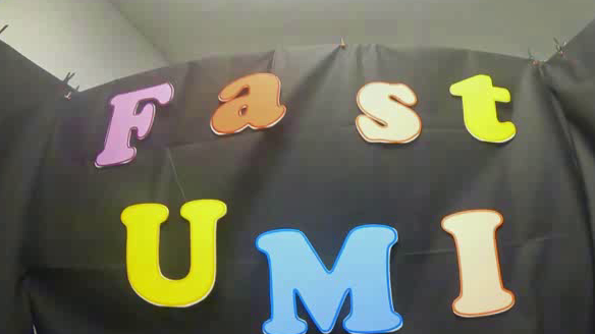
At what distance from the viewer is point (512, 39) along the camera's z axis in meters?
1.748

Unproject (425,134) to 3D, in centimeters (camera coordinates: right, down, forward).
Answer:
(35.1, -11.7, 90.0)

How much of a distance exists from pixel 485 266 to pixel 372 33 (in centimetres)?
185.9

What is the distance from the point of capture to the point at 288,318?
2.385ft

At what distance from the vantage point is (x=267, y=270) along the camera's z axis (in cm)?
79.0

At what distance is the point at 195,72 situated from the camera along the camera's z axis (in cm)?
116.1

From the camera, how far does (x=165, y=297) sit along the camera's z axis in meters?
0.794

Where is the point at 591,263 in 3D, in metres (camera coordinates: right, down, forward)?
(0.755, 0.237, 0.585)

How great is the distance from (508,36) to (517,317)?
2026 mm

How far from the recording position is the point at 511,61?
98.4 cm

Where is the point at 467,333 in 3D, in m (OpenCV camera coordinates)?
(0.400, 0.447, 0.627)

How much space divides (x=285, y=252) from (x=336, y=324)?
0.786 ft

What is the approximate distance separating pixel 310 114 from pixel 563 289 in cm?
89.7

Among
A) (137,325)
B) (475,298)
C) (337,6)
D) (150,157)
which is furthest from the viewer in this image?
(337,6)

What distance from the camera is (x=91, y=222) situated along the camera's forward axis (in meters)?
0.944

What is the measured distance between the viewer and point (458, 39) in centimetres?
186.6

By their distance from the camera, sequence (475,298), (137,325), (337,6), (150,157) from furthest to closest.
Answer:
(337,6)
(150,157)
(137,325)
(475,298)

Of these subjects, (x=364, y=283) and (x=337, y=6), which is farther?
(x=337, y=6)

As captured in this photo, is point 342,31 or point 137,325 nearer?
point 137,325

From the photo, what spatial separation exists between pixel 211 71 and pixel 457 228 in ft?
3.275

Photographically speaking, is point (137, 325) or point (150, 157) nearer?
point (137, 325)

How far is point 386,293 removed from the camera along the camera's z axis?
71.6 centimetres

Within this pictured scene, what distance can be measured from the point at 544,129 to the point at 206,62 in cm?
115.9
